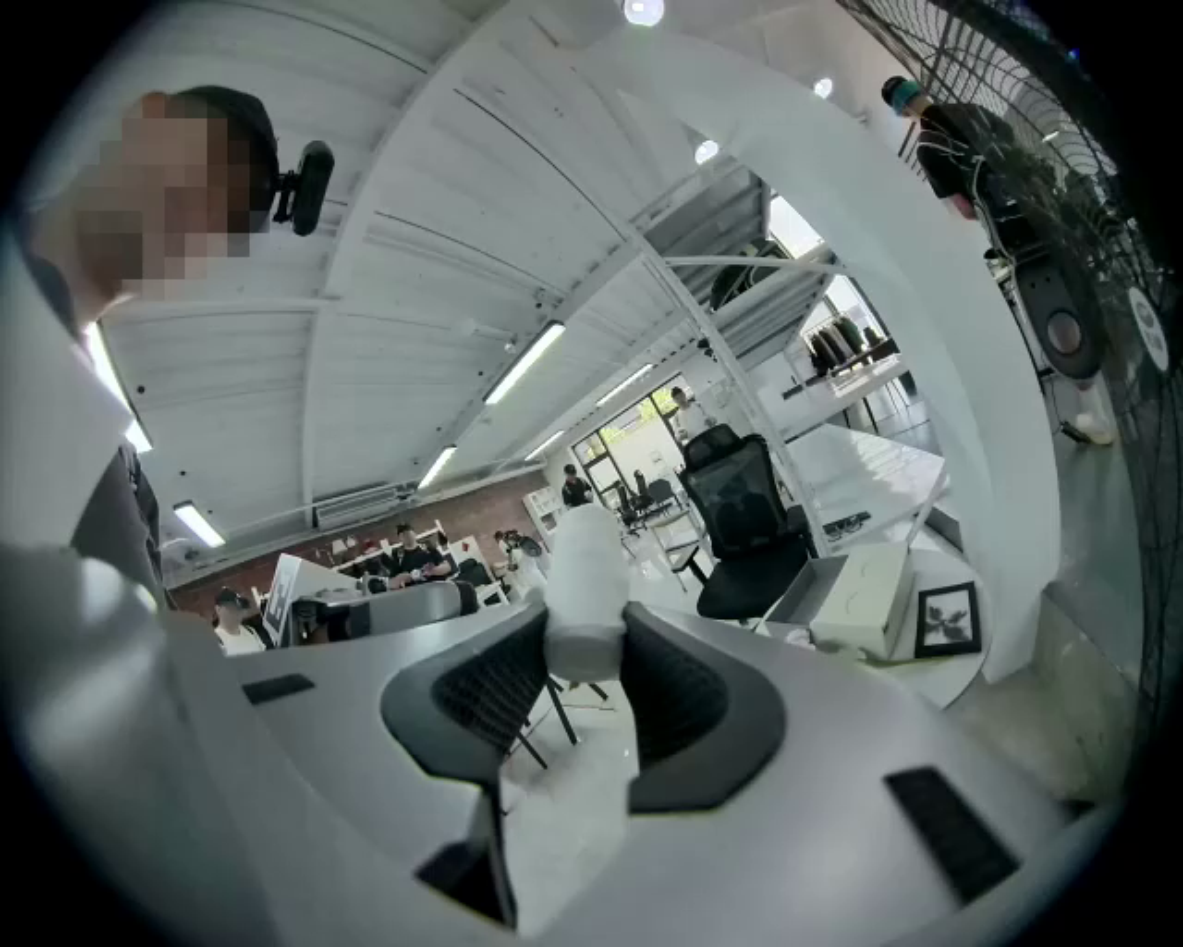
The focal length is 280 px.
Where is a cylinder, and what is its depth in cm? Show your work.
Position in the image: (583, 583)
Edges: (544, 594), (629, 594)
Apparent span = 629 - 544 = 85 px
Physical span ~ 3.3 cm
Depth = focal length * physical span / apparent span = 280 * 3.3 / 85 = 10.9 cm
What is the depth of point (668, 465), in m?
5.093
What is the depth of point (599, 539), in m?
0.117
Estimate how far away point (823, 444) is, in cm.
172.7
